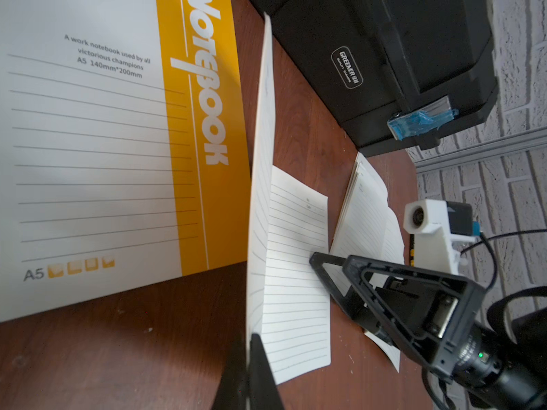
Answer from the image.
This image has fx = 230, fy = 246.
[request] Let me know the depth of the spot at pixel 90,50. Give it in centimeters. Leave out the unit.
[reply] 13.5
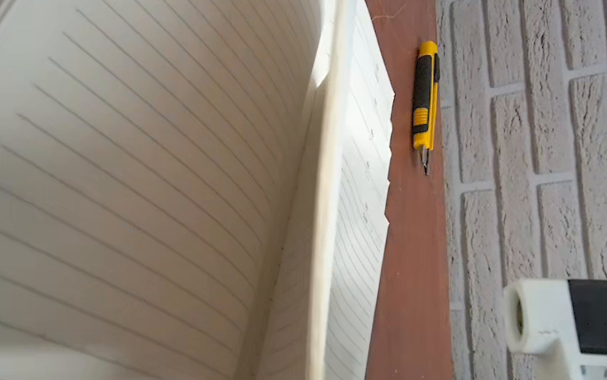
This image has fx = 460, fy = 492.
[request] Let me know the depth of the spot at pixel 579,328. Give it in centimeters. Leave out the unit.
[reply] 19.4
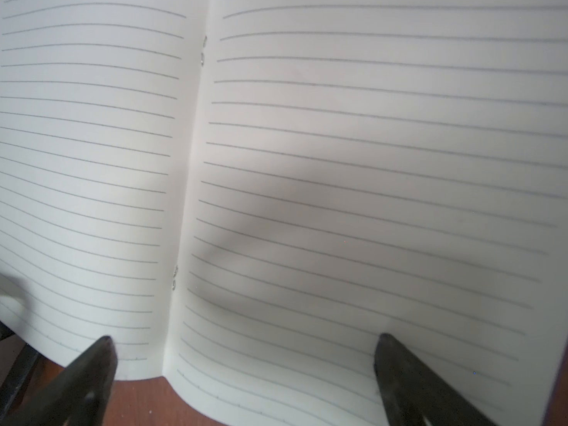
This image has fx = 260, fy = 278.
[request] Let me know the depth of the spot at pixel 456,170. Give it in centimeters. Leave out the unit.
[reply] 9.2
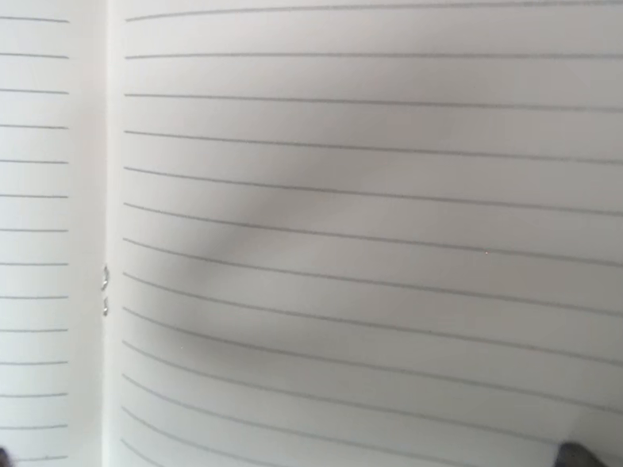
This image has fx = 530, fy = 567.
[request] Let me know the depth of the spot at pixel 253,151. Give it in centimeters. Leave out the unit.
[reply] 11.2
